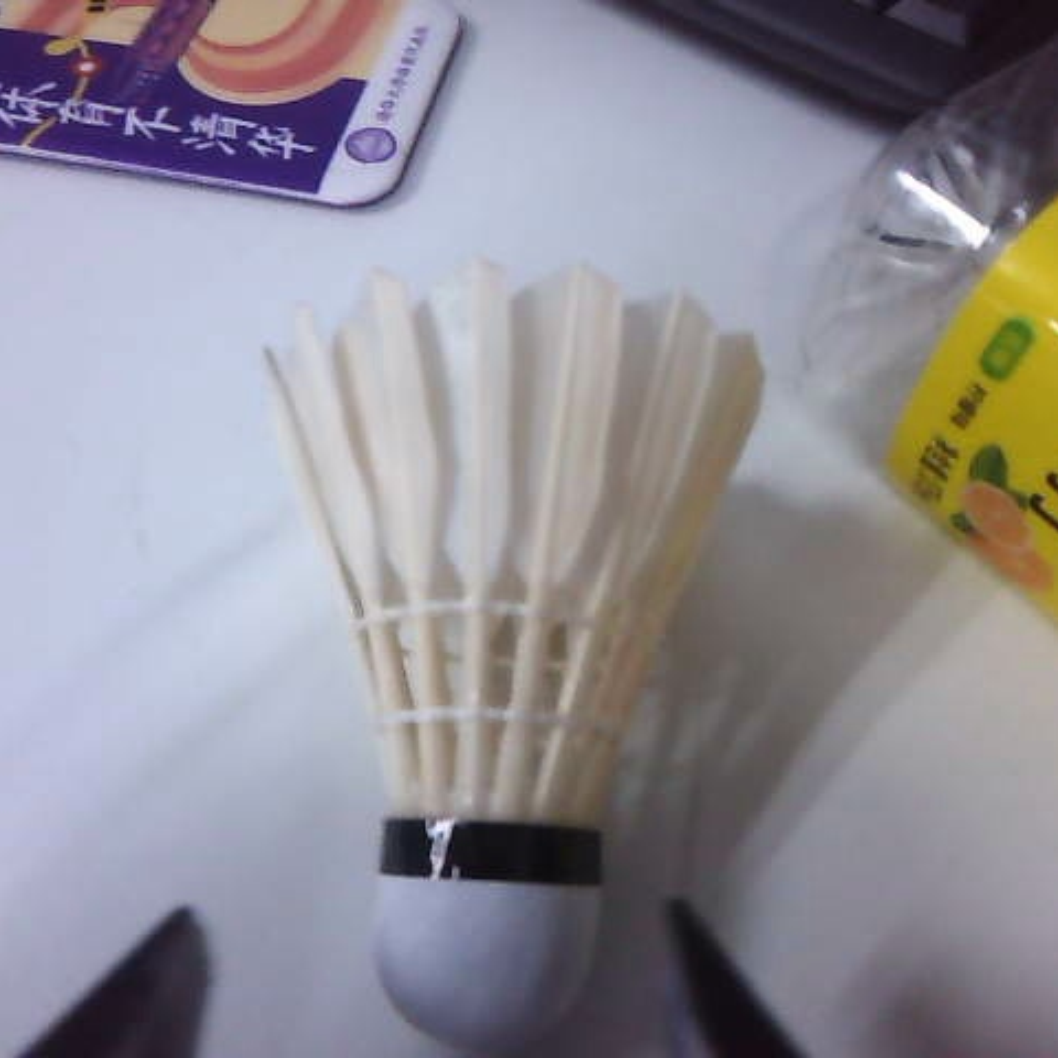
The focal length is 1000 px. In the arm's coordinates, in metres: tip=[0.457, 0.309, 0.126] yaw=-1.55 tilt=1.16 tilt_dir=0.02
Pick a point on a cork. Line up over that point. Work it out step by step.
Cork: pixel (477, 955)
Where the gripper would land: (454, 953)
Gap right in the image ≈ 0.002 m
Gap up in the image ≈ 0.000 m
Image right, in the arm's axes = (cos(yaw), sin(yaw)) = (cos(-1.55), sin(-1.55)) = (0.021, -1.000)
Image up, in the arm's axes = (-sin(yaw), cos(yaw)) = (1.000, 0.021)
Move = gap right · image right + gap up · image up = 0.002 · (0.021, -1.000) + 0.000 · (1.000, 0.021) = (0.000, -0.002) m
Goal = tip + move = (0.457, 0.309) + (0.000, -0.002) = (0.457, 0.307) m
Distance to move = √(0.000² + (-0.002)²) = 0.002 m
Lined up already (within 0.02 m)? 0.002 < 0.02, so yes
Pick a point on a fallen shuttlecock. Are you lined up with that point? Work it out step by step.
Fallen shuttlecock: pixel (492, 730)
Where the gripper would land: (454, 953)
Gap right in the image ≈ 0.003 m
Gap up in the image ≈ 0.022 m
Image right, in the arm's axes = (cos(yaw), sin(yaw)) = (cos(-1.55), sin(-1.55)) = (0.021, -1.000)
Image up, in the arm's axes = (-sin(yaw), cos(yaw)) = (1.000, 0.021)
Move = gap right · image right + gap up · image up = 0.003 · (0.021, -1.000) + 0.022 · (1.000, 0.021) = (0.022, -0.003) m
Goal = tip + move = (0.457, 0.309) + (0.022, -0.003) = (0.479, 0.306) m
Distance to move = √(0.022² + (-0.003)²) = 0.022 m
Lined up (within 0.02 m)? 0.022 ≥ 0.02, so no
